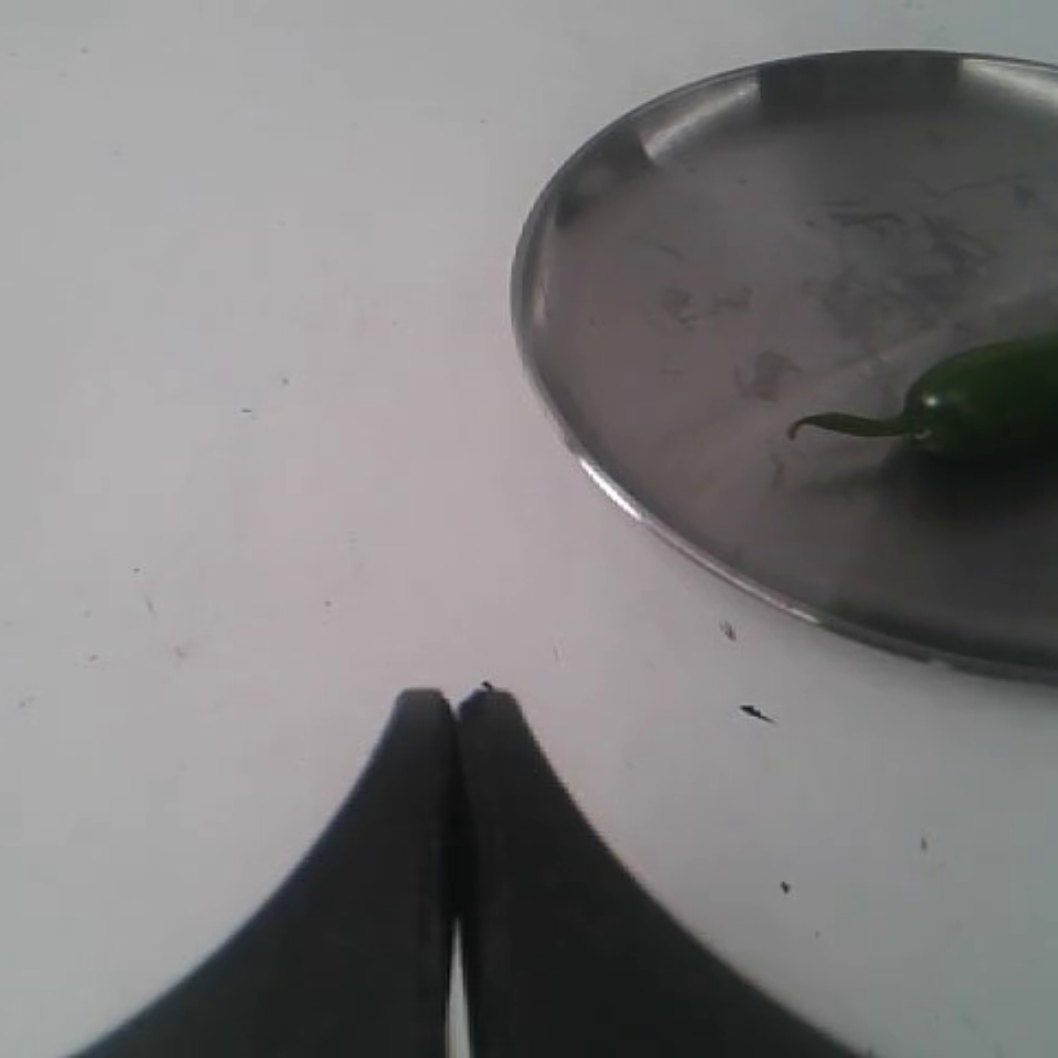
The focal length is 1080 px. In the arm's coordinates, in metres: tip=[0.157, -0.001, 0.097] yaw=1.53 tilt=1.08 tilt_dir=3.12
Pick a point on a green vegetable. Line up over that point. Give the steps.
Green vegetable: at (1050, 391)
Going straight down, the gripper lands at: (464, 1025)
Offset right in the image ≈ 0.143 m
Offset up in the image ≈ 0.138 m
Image right, in the arm's axes = (cos(yaw), sin(yaw)) = (cos(1.53), sin(1.53)) = (0.041, 0.999)
Image up, in the arm's axes = (-sin(yaw), cos(yaw)) = (-0.999, 0.041)
Move = offset right × image right + offset up × image up = 0.143 × (0.041, 0.999) + 0.138 × (-0.999, 0.041) = (-0.132, 0.149) m
New position = tip + move = (0.157, -0.001) + (-0.132, 0.149) = (0.025, 0.148) m
Length of the move = √((-0.132)² + 0.149²) = 0.199 m
Lined up to begin with (within 0.02 m)? 0.199 ≥ 0.02, so no
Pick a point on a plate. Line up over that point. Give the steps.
Plate: at (801, 230)
Going straight down, the gripper lands at: (464, 1025)
Offset right in the image ≈ 0.110 m
Offset up in the image ≈ 0.235 m
Image right, in the arm's axes = (cos(yaw), sin(yaw)) = (cos(1.53), sin(1.53)) = (0.041, 0.999)
Image up, in the arm's axes = (-sin(yaw), cos(yaw)) = (-0.999, 0.041)
Move = offset right × image right + offset up × image up = 0.110 × (0.041, 0.999) + 0.235 × (-0.999, 0.041) = (-0.230, 0.120) m
New position = tip + move = (0.157, -0.001) + (-0.230, 0.120) = (-0.073, 0.119) m
Length of the move = √((-0.230)² + 0.120²) = 0.259 m
Lined up to begin with (within 0.02 m)? 0.259 ≥ 0.02, so no
